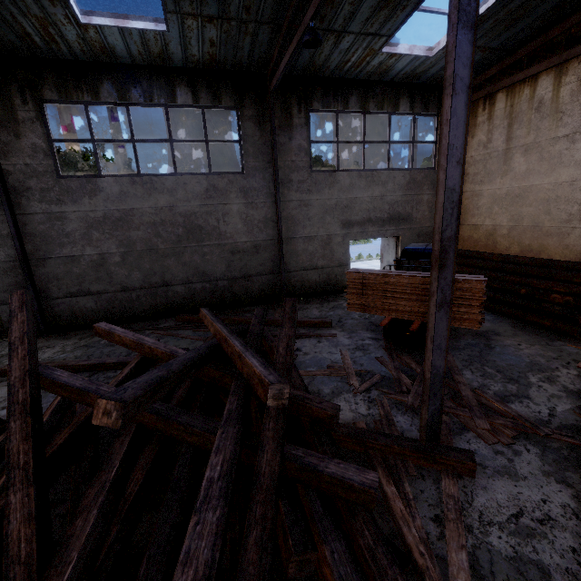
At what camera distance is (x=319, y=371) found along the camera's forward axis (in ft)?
20.7

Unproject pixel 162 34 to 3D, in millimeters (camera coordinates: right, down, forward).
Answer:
(-3318, -6601, 7504)

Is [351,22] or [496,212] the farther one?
[496,212]

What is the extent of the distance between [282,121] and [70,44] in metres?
6.02

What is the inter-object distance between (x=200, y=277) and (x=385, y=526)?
897cm

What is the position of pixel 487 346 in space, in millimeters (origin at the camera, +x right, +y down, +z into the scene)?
(4813, 1367, 7113)

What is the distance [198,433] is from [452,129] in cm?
429

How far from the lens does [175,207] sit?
9719mm

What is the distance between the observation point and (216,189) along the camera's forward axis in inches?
391

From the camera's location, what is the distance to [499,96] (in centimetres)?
1047

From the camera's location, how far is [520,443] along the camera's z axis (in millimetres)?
4234

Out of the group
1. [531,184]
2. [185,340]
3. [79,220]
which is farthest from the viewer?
[531,184]

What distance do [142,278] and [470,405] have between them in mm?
9822

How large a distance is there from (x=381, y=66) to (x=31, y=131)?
11.0m

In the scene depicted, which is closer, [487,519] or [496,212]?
[487,519]

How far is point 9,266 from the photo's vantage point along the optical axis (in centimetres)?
882

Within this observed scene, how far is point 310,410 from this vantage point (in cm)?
384

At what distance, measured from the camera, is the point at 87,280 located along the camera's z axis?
374 inches

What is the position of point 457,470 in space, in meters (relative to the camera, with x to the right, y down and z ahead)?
(2.18, 2.35, 3.79)

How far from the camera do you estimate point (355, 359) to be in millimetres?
6883

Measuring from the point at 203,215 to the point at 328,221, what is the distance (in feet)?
15.3

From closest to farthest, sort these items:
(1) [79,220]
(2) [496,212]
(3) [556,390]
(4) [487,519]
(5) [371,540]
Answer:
(5) [371,540] → (4) [487,519] → (3) [556,390] → (1) [79,220] → (2) [496,212]

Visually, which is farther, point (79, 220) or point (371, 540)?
point (79, 220)
